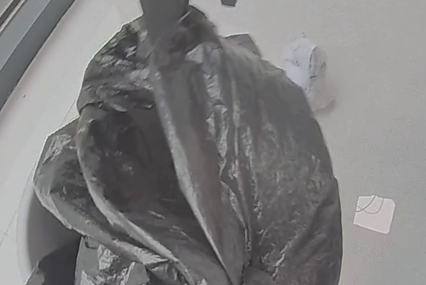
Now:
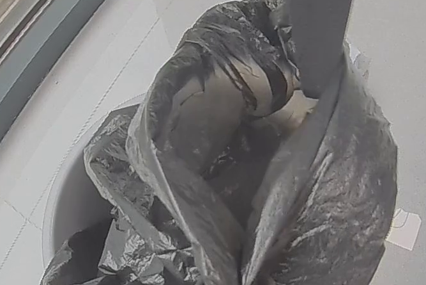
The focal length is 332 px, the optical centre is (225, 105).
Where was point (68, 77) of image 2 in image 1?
[35, 90]
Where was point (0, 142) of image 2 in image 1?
out of view
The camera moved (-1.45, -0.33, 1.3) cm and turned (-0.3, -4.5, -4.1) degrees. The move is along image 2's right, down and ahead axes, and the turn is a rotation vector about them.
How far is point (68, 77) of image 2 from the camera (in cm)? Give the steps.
In image 1: (35, 90)
Lens distortion: too large to triangulate
Depth by eye ≈ 58.5 cm
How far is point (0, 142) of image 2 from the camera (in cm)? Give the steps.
In image 1: out of view, so can't triangulate
Depth by eye ≈ 53.8 cm
